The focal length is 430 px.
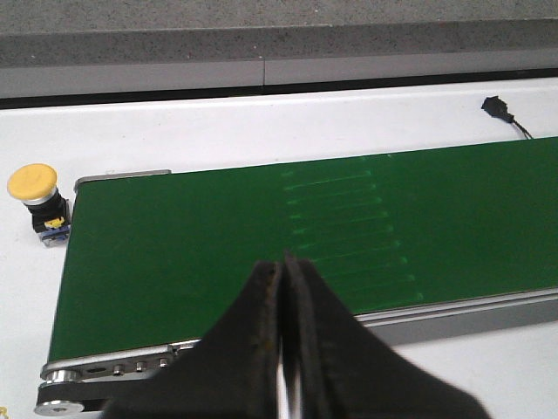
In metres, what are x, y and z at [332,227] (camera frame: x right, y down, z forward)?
(0.043, 0.030, 0.344)

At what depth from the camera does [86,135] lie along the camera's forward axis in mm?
494

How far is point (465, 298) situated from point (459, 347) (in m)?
0.071

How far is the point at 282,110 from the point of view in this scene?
54.0 centimetres

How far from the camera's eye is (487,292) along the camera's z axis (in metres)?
0.312

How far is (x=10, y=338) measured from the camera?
345mm

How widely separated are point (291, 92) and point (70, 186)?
0.290 metres

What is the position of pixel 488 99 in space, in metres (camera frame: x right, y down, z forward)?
(0.269, -0.116, 0.555)

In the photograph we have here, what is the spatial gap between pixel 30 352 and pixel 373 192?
305mm

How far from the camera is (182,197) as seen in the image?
1.171 ft

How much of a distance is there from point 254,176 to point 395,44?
0.273m

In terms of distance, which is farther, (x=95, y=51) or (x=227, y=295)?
(x=95, y=51)

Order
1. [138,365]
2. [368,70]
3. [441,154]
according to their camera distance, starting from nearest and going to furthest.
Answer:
1. [138,365]
2. [441,154]
3. [368,70]

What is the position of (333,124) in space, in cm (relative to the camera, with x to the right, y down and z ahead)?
(6.6, -8.1, 52.8)

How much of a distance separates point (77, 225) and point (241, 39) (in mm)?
278

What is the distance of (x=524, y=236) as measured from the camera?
0.344m

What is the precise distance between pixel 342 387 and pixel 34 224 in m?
0.385

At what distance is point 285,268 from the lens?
0.368 ft

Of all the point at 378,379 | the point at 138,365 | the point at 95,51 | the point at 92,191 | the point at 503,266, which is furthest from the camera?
the point at 95,51

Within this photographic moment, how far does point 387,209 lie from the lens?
35.8 cm

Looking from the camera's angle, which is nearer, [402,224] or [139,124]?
[402,224]

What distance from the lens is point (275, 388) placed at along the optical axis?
0.073m

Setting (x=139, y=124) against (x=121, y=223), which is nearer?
(x=121, y=223)
